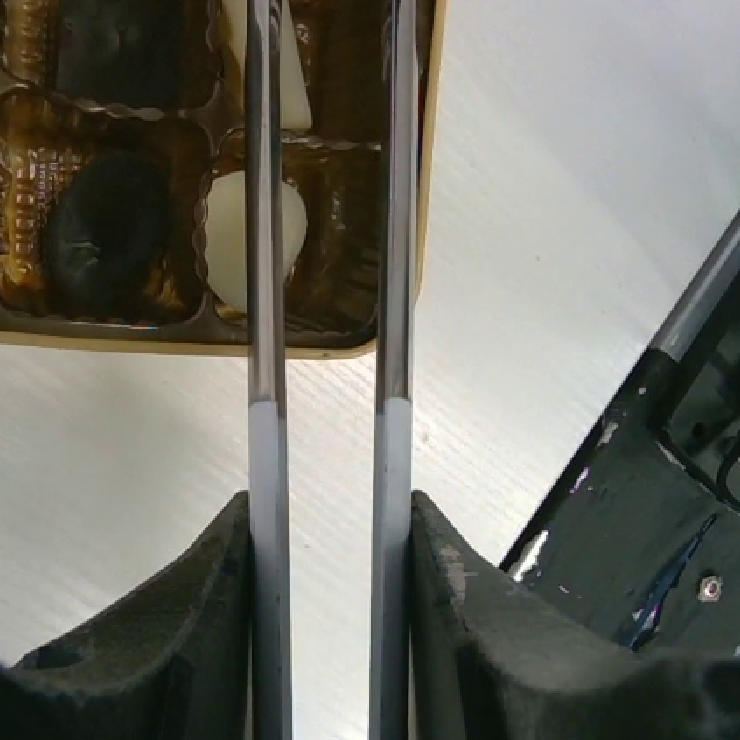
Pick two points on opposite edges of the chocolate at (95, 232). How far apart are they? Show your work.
Actual span: about 2.6 cm
Opposite edges: (45, 230), (167, 237)
Apparent span = sqrt((167 - 45)^2 + (237 - 230)^2) = 122 px
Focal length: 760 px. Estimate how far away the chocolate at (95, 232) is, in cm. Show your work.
Distance from the camera = focal length * actual span / apparent span = 760 * 2.6 / 122 = 16.2 cm
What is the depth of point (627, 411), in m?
0.270
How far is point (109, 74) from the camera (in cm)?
15.7
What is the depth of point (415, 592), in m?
0.106
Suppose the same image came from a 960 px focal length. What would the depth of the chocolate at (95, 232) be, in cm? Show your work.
Distance from the camera = focal length * actual span / apparent span = 960 * 2.6 / 122 = 20.5 cm
